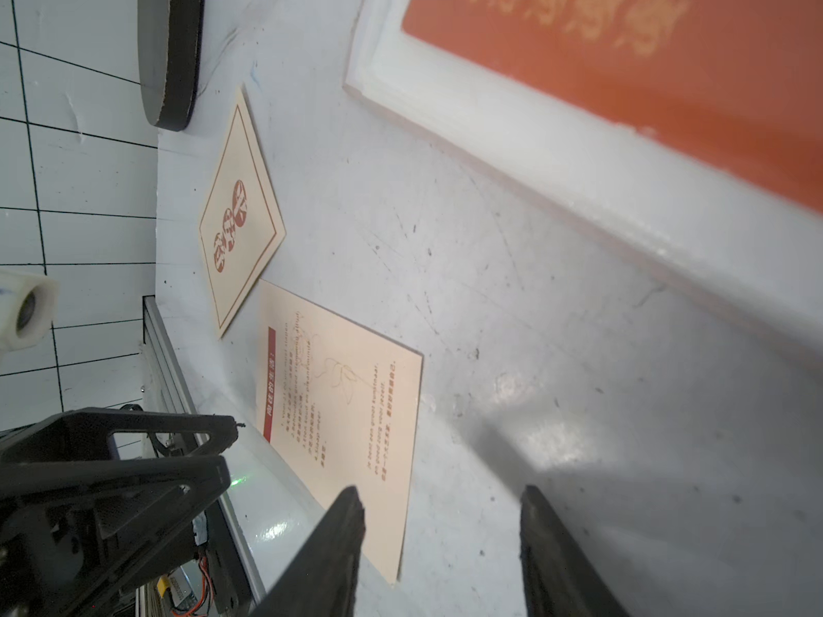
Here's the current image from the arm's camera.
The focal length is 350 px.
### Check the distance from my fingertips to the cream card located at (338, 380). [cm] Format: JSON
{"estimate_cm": 7.9}

